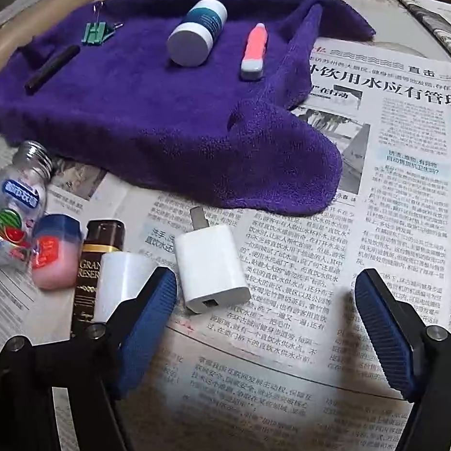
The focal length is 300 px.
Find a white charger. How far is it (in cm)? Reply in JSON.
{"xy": [212, 280], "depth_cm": 10.8}
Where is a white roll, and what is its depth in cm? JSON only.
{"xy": [124, 271], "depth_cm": 10.7}
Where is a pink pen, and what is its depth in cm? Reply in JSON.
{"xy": [258, 36], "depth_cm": 22.6}
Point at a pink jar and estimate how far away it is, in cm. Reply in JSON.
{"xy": [57, 239], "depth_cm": 12.2}
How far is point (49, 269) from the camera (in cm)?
11.5
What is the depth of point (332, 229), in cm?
14.6
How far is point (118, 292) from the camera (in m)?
0.103
